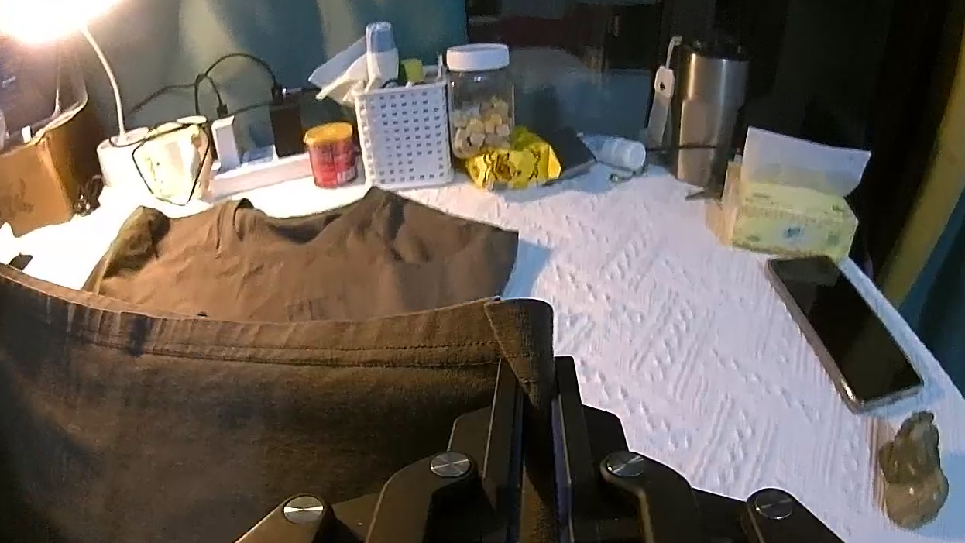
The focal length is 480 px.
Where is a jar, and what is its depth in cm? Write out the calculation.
Position in the image: (479, 104)
Opposite edges: (448, 106), (514, 100)
Span in the image = √((514 − 448)² + (106 − 100)²) = 66 px
Real span ≈ 6.7 cm
Depth = focal length × real span ÷ span in the image = 480 × 6.7 ÷ 66 = 48.7 cm
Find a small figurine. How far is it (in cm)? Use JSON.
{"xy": [915, 472], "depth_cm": 17.8}
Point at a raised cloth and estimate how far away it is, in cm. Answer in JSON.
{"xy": [191, 421], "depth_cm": 12.8}
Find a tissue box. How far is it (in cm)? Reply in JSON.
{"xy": [788, 204], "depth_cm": 37.4}
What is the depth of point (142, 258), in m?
0.360
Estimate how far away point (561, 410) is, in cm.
9.1
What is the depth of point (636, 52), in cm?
65.6
